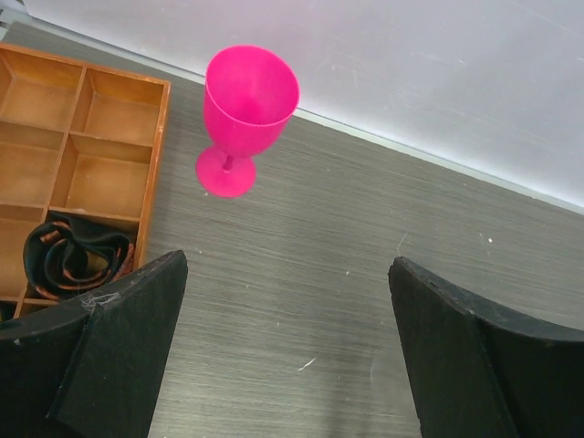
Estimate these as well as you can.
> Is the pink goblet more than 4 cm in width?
Yep
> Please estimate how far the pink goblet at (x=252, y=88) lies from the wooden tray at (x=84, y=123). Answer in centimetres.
20.1
